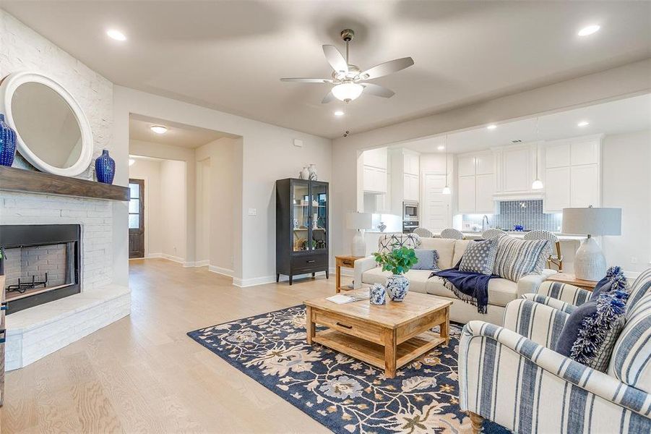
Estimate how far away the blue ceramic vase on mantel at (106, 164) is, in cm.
347.3
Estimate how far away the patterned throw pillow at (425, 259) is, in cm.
411.3
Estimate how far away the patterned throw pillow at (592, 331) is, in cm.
125.1
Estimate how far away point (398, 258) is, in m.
2.71
